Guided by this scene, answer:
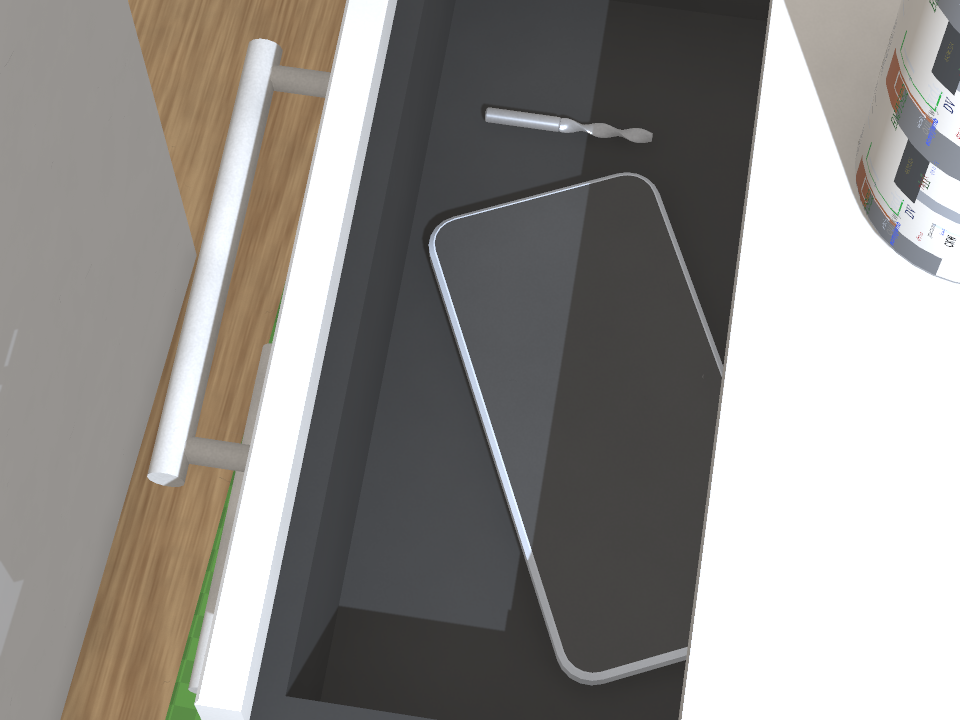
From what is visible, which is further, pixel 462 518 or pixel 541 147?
pixel 541 147

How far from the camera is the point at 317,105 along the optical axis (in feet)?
7.607

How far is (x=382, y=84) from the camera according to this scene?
65.9 centimetres

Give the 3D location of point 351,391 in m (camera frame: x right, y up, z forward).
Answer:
(-0.036, -0.009, 0.632)

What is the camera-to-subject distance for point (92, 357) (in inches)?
75.92

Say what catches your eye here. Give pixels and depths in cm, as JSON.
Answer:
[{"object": "phone", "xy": [591, 408], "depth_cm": 69.2}]

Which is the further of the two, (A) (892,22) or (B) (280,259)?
(B) (280,259)

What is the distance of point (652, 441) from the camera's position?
0.688 meters

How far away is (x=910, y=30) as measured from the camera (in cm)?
52.2

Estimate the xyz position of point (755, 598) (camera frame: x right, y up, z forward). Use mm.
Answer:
(68, -59, 556)

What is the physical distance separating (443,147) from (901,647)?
261mm

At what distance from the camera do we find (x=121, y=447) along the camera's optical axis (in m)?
2.092

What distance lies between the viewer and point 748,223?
59.8 centimetres

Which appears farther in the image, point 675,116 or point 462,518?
point 675,116

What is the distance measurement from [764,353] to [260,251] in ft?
5.570

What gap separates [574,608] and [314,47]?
1739mm

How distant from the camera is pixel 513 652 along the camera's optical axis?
67.0 cm

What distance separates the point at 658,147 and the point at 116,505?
1450 mm
